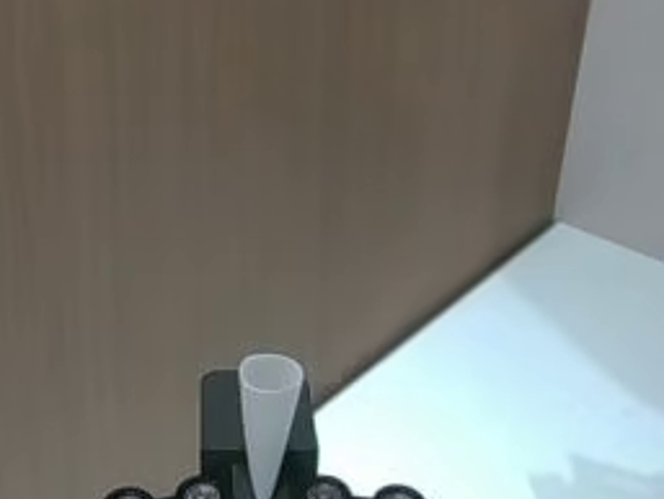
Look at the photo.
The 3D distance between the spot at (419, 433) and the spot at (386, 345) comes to 7.8 cm.
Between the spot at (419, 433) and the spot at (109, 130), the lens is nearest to the spot at (109, 130).
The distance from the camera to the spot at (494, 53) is 62.8 cm.
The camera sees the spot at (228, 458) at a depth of 16.1 cm.
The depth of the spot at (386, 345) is 65.7 cm.
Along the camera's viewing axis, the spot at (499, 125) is 67.3 cm out.
